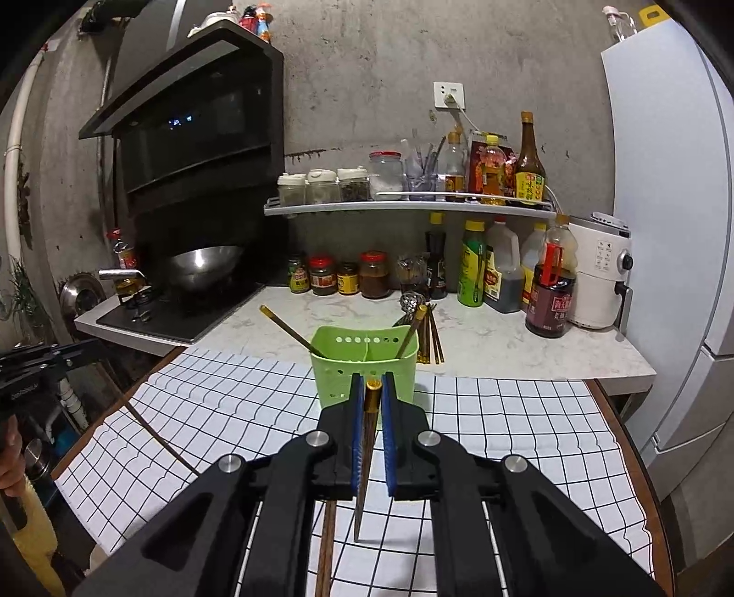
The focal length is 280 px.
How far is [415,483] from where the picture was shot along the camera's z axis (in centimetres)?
6.7

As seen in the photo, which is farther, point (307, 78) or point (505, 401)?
point (307, 78)

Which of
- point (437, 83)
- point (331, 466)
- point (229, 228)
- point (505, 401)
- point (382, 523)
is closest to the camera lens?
point (331, 466)

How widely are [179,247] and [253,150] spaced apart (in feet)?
1.784

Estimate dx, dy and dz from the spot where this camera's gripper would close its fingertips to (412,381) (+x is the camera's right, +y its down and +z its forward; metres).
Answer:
(0.055, 0.053, 0.238)

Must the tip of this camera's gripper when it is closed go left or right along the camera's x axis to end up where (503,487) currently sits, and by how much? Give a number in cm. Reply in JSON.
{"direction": "right", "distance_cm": 3.5}

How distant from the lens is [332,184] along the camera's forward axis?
71.6 centimetres

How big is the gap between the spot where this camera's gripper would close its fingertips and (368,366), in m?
0.220

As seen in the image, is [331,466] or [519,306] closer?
[331,466]

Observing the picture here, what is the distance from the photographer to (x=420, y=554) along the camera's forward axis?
0.216 meters

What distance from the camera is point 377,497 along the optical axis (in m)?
0.291

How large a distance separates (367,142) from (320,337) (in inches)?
24.71

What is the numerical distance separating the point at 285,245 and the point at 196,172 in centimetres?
47.2

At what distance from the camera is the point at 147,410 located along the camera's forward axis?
394mm

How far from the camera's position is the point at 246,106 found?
2.143ft

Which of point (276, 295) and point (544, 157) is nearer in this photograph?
point (544, 157)

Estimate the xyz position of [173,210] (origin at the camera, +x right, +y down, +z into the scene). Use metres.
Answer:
(-0.803, -0.422, 0.891)

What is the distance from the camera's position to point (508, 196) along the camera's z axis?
62.3 cm

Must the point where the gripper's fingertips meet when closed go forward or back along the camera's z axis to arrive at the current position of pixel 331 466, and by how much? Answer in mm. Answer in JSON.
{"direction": "back", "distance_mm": 57}

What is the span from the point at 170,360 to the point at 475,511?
71.6cm

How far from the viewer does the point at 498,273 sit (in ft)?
2.321

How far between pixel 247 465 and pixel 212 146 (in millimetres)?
1038

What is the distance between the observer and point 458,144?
62.3 cm

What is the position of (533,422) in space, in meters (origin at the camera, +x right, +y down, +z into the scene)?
(0.259, 0.172, 0.371)

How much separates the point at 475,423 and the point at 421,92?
2.741 ft

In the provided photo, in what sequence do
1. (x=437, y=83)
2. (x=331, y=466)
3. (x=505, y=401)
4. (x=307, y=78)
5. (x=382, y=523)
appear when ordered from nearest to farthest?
(x=331, y=466) → (x=382, y=523) → (x=505, y=401) → (x=437, y=83) → (x=307, y=78)

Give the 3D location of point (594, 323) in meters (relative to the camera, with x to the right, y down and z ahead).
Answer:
(0.609, 0.025, 0.591)
